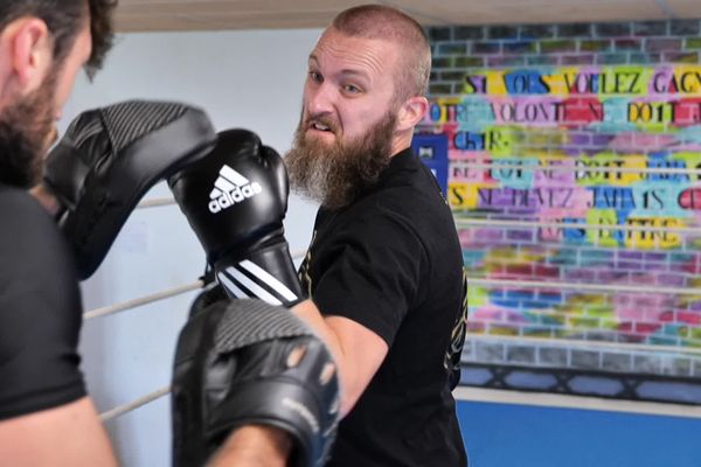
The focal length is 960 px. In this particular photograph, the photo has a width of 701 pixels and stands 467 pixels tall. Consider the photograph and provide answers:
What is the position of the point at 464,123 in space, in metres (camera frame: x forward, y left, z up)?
(3.54, -0.42, 0.41)

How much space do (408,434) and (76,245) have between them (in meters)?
0.53

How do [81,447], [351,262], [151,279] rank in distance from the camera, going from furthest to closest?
[151,279]
[351,262]
[81,447]

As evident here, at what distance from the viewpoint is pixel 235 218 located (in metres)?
1.06

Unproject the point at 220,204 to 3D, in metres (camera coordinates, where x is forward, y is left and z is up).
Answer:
(1.05, 0.14, 0.03)

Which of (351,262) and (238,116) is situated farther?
(238,116)

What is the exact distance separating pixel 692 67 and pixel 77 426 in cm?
307

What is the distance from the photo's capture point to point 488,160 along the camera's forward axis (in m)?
3.52

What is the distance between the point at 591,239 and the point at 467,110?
0.65m

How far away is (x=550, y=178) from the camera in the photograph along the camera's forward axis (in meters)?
3.46

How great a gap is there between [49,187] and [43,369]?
0.36 metres

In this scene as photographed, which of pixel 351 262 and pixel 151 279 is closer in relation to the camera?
pixel 351 262

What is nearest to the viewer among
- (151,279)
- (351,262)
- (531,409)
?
(351,262)

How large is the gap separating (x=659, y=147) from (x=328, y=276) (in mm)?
2525

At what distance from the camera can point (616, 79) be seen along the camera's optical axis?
3.38 meters

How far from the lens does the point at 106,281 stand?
13.4ft

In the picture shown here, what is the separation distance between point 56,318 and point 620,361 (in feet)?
10.1

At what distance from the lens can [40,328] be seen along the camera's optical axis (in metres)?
0.63

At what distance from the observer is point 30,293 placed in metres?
0.64

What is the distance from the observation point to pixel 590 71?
11.2 ft

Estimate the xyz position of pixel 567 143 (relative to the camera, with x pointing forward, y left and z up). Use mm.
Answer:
(3445, -780, 326)

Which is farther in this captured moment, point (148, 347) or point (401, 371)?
point (148, 347)

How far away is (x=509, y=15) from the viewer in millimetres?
3145
